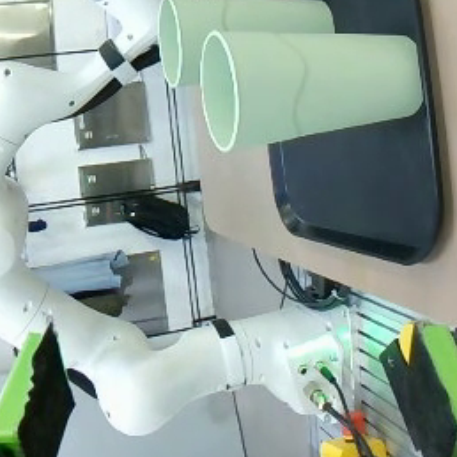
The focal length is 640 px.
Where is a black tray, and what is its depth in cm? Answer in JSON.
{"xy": [358, 190], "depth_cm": 60.6}
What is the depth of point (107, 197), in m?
4.274
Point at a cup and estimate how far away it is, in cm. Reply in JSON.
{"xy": [273, 89], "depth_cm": 42.8}
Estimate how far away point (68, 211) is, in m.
4.249
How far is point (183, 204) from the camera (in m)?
4.355
